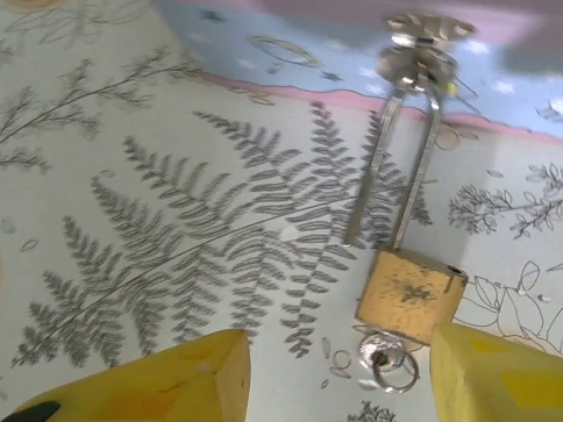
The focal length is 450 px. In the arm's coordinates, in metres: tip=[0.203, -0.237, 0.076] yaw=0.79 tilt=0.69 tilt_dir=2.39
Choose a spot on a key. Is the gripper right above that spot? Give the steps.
Key: at (384, 360)
Where the gripper would land: (344, 327)
Offset right in the picture ≈ 0.013 m
Offset up in the picture ≈ -0.011 m
Picture right, in the arm's axes = (cos(yaw), sin(yaw)) = (cos(0.79), sin(0.79)) = (0.704, 0.710)
Picture up, in the arm's axes = (-sin(yaw), cos(yaw)) = (-0.710, 0.704)
Move = offset right × picture right + offset up × picture up = 0.013 × (0.704, 0.710) + (-0.011) × (-0.710, 0.704) = (0.017, 0.001) m
Target = tip + move = (0.203, -0.237) + (0.017, 0.001) = (0.220, -0.236) m
Length of the move = √(0.017² + 0.001²) = 0.017 m
Lined up (within 0.02 m)? 0.017 < 0.02, so yes
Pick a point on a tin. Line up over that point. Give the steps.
Tin: at (258, 33)
Where the gripper would land: (344, 327)
Offset right in the picture ≈ -0.022 m
Offset up in the picture ≈ 0.086 m
Picture right, in the arm's axes = (cos(yaw), sin(yaw)) = (cos(0.79), sin(0.79)) = (0.704, 0.710)
Picture up, in the arm's axes = (-sin(yaw), cos(yaw)) = (-0.710, 0.704)
Move = offset right × picture right + offset up × picture up = -0.022 × (0.704, 0.710) + 0.086 × (-0.710, 0.704) = (-0.077, 0.045) m
Target = tip + move = (0.203, -0.237) + (-0.077, 0.045) = (0.126, -0.192) m
Length of the move = √((-0.077)² + 0.045²) = 0.089 m
Lined up already (within 0.02 m)? 0.089 ≥ 0.02, so no
